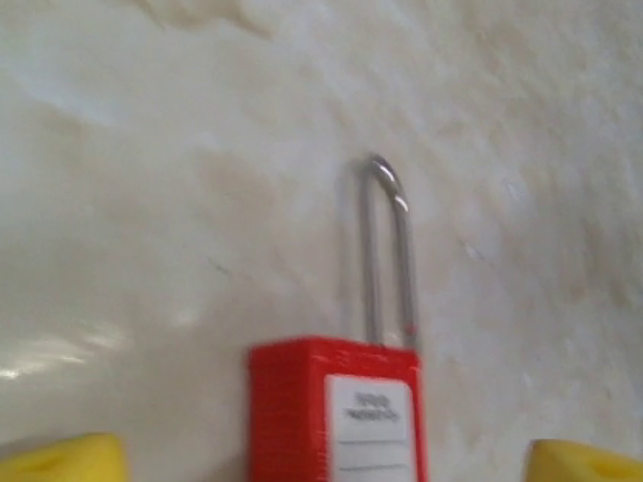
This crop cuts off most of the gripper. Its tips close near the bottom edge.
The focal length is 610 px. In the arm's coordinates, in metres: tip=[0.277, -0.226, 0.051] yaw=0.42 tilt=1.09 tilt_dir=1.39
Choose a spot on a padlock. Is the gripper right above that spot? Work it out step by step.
Padlock: pixel (338, 476)
Spot straight below the gripper: (186, 467)
Gap right in the image ≈ 0.020 m
Gap up in the image ≈ -0.001 m
Image right, in the arm's axes = (cos(yaw), sin(yaw)) = (cos(0.42), sin(0.42)) = (0.913, 0.408)
Image up, in the arm's axes = (-sin(yaw), cos(yaw)) = (-0.408, 0.913)
Move = gap right × image right + gap up × image up = 0.020 × (0.913, 0.408) + (-0.001) × (-0.408, 0.913) = (0.019, 0.007) m
New position = tip + move = (0.277, -0.226) + (0.019, 0.007) = (0.296, -0.219) m
Distance to move = √(0.019² + 0.007²) = 0.02025 m
Lined up (within 0.02 m)? 0.02025 ≥ 0.02, so no
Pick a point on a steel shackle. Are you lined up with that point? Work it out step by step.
Steel shackle: pixel (376, 172)
Spot straight below the gripper: (186, 467)
Gap right in the image ≈ 0.058 m
Gap up in the image ≈ 0.085 m
Image right, in the arm's axes = (cos(yaw), sin(yaw)) = (cos(0.42), sin(0.42)) = (0.913, 0.408)
Image up, in the arm's axes = (-sin(yaw), cos(yaw)) = (-0.408, 0.913)
Move = gap right × image right + gap up × image up = 0.058 × (0.913, 0.408) + 0.085 × (-0.408, 0.913) = (0.018, 0.101) m
New position = tip + move = (0.277, -0.226) + (0.018, 0.101) = (0.295, -0.125) m
Distance to move = √(0.018² + 0.101²) = 0.103 m
Lined up (within 0.02 m)? 0.103 ≥ 0.02, so no
